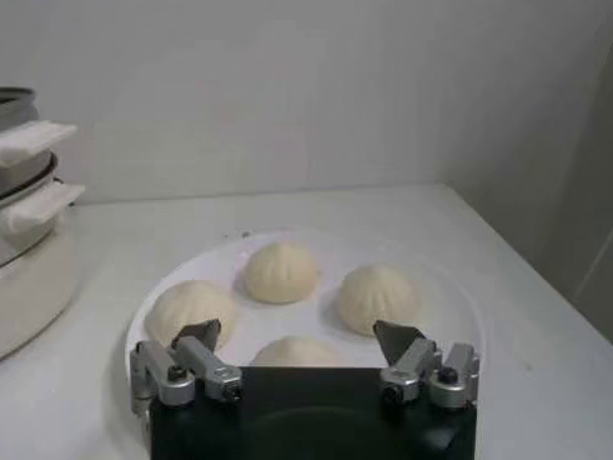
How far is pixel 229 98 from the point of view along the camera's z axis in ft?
2.107

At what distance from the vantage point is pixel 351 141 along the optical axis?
2.278ft

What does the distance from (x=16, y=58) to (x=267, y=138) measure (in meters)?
0.402

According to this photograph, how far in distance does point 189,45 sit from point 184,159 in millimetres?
180

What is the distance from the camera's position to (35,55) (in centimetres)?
59.2

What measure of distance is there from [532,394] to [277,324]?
224mm

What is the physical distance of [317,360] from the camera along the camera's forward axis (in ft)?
0.947

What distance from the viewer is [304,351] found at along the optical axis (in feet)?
0.958

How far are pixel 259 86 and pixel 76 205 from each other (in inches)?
14.94

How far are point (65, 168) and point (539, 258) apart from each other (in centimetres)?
91.5

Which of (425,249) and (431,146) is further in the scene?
(431,146)

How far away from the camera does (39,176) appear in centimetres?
37.5

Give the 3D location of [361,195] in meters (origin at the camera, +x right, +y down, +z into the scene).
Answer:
(0.091, -0.058, 0.701)

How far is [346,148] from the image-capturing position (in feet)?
2.292

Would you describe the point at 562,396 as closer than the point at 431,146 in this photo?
Yes

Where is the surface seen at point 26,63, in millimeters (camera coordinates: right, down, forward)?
(-430, -256, 596)

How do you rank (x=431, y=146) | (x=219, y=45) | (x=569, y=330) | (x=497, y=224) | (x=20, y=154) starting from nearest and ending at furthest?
(x=20, y=154)
(x=569, y=330)
(x=219, y=45)
(x=431, y=146)
(x=497, y=224)

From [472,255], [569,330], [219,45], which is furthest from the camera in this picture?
[219,45]

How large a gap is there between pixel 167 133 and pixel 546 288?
57.5 cm

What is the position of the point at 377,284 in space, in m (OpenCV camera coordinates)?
(0.065, 0.050, 0.384)

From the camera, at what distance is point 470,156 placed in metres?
0.727

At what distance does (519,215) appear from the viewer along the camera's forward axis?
796 millimetres

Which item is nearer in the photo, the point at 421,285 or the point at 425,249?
the point at 421,285
